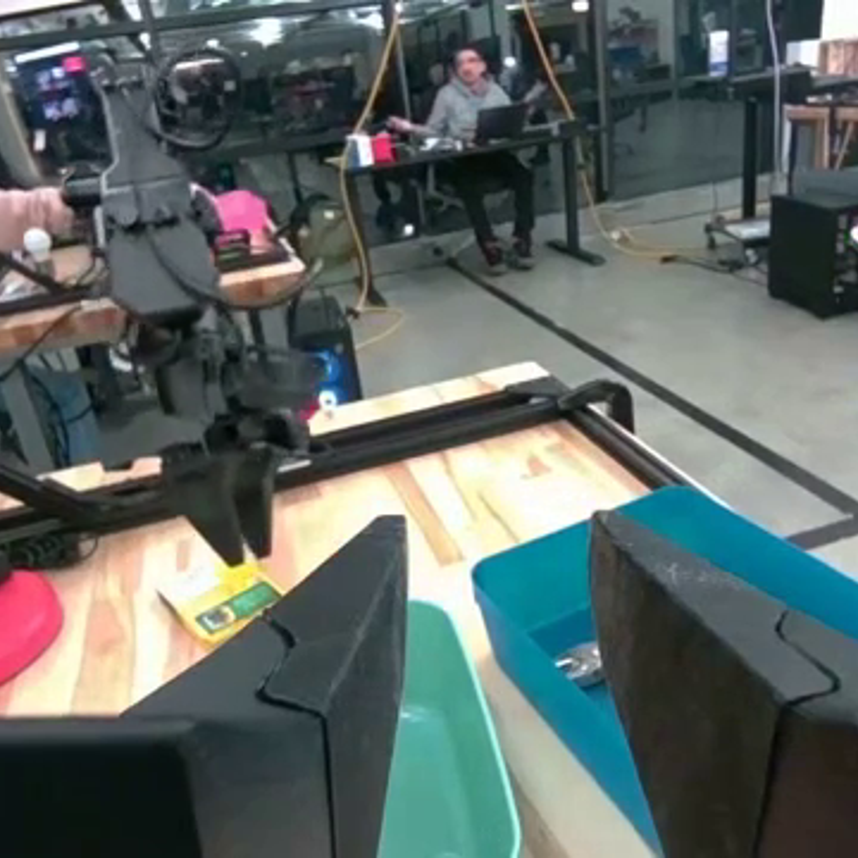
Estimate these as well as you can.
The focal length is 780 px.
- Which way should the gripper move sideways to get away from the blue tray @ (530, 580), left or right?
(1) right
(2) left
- 2
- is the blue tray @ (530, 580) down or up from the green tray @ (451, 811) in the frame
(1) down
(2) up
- 2
